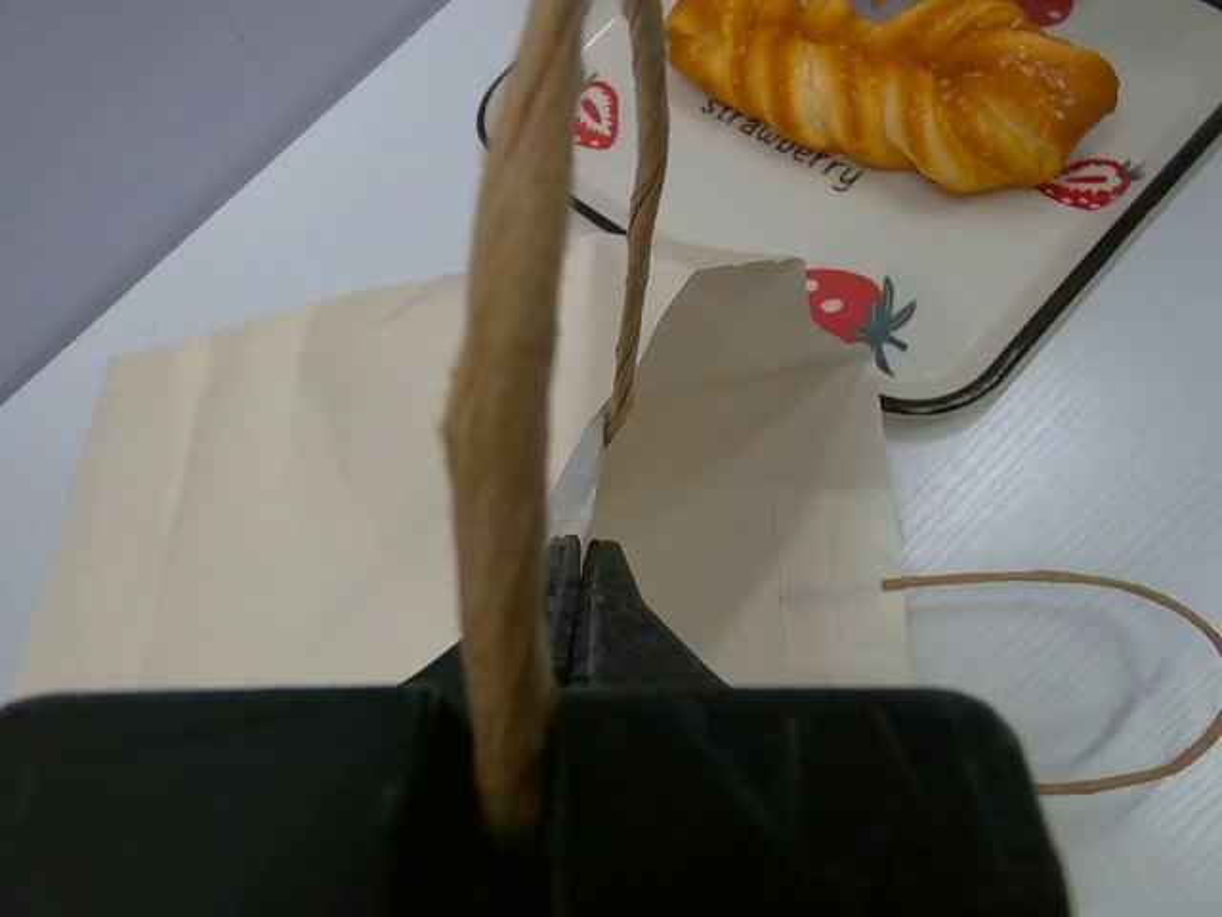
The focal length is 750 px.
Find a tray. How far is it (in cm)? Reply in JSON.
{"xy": [951, 285], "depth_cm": 35.5}
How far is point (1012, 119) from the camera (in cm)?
33.9
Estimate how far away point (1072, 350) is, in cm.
32.9
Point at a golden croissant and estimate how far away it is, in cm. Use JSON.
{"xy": [951, 90], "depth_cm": 35.1}
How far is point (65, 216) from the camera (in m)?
0.483
